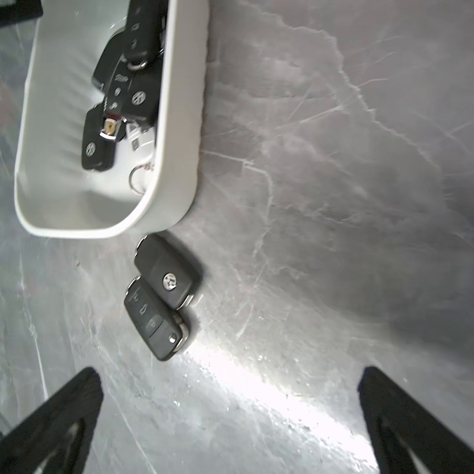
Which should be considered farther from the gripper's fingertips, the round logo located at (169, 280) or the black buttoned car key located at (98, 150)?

the black buttoned car key

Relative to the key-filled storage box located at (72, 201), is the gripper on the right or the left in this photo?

right

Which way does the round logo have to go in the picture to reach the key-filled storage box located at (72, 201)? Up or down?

up

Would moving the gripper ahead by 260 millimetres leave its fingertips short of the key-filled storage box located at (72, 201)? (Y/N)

N

